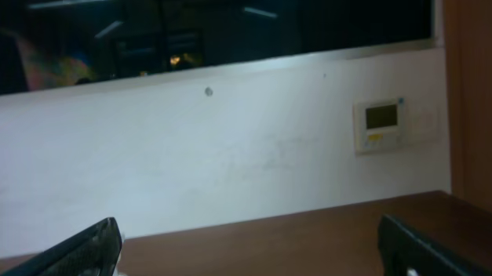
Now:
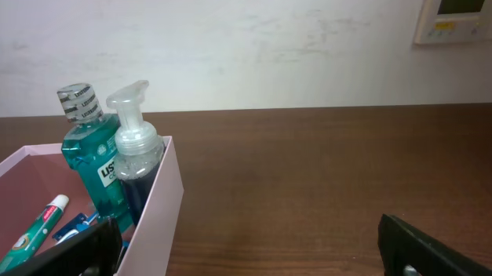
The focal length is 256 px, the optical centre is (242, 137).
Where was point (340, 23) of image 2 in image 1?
[292, 142]
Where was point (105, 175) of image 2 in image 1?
out of view
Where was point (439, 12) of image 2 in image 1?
[368, 128]
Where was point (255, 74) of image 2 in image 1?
[226, 191]
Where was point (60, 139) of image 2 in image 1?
out of view
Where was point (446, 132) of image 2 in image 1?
hidden
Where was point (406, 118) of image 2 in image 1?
[367, 217]
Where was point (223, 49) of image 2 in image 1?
[195, 172]
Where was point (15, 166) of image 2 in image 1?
out of view
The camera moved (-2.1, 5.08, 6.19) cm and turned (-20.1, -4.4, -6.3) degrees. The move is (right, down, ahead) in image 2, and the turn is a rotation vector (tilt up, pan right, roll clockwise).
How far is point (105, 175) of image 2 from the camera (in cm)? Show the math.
Same point in image 1: out of view, so can't triangulate
Depth: about 26.3 cm
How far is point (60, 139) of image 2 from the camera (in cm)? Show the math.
Same point in image 1: out of view, so can't triangulate
Depth: about 53.7 cm
